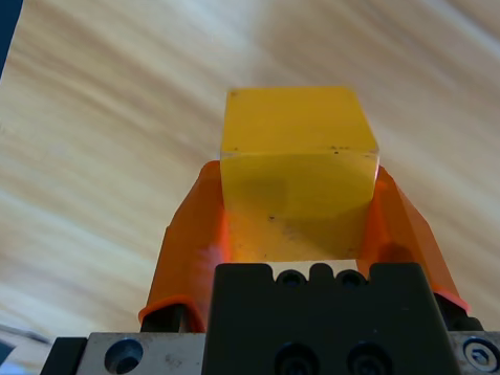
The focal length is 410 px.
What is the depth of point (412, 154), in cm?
19.3
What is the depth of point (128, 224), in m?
0.239
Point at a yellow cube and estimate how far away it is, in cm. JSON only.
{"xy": [298, 163], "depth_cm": 11.1}
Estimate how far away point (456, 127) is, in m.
0.183
